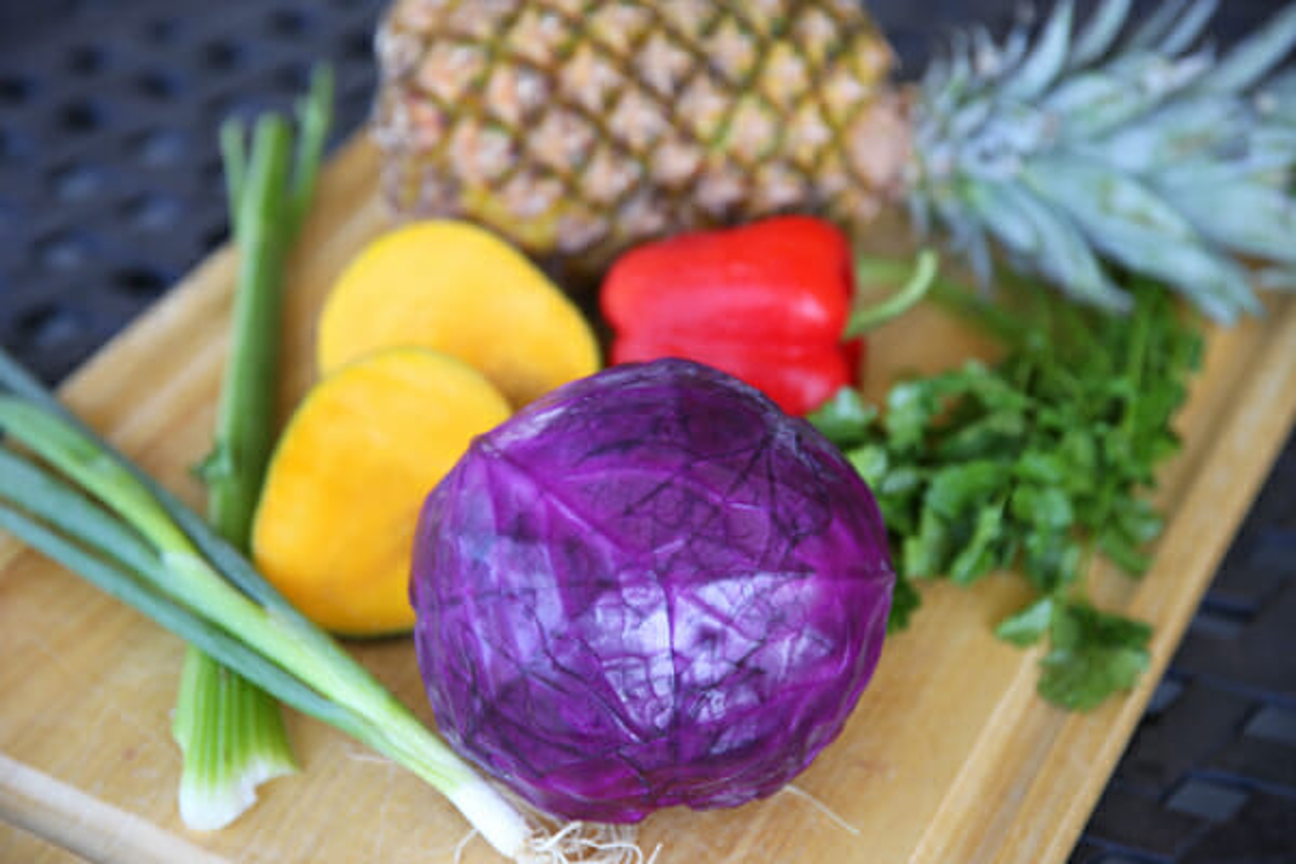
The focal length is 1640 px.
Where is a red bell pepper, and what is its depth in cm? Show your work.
Location: (744, 307)
Opposite edges: (605, 290), (908, 303)
Apparent size = √((908 − 605)² + (303 − 290)²) = 303 px
Actual size ≈ 10.8 cm
Distance = focal length × actual size ÷ apparent size = 1640 × 10.8 ÷ 303 = 58.5 cm
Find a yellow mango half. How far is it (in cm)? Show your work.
Location: (366, 482)
Opposite edges: (301, 610), (430, 353)
Apparent size = √((430 − 301)² + (610 − 353)²) = 288 px
Actual size ≈ 9.2 cm
Distance = focal length × actual size ÷ apparent size = 1640 × 9.2 ÷ 288 = 52.4 cm
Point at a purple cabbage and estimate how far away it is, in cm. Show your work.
Location: (649, 595)
Opposite edges: (420, 664), (882, 525)
Apparent size = √((882 − 420)² + (664 − 525)²) = 482 px
Actual size ≈ 13.0 cm
Distance = focal length × actual size ÷ apparent size = 1640 × 13.0 ÷ 482 = 44.2 cm
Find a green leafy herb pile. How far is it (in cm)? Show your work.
Location: (1035, 469)
Opposite edges: (1001, 633), (1070, 305)
Apparent size = √((1070 − 1001)² + (633 − 305)²) = 335 px
Actual size ≈ 11.2 cm
Distance = focal length × actual size ÷ apparent size = 1640 × 11.2 ÷ 335 = 54.8 cm
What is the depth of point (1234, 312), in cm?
62.6
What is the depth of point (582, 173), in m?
0.60
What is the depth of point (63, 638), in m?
0.53
